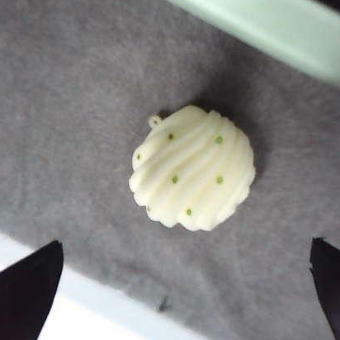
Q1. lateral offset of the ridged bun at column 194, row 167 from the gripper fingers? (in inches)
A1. Right 0.1 in

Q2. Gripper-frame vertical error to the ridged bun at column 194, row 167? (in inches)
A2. Up 0.6 in

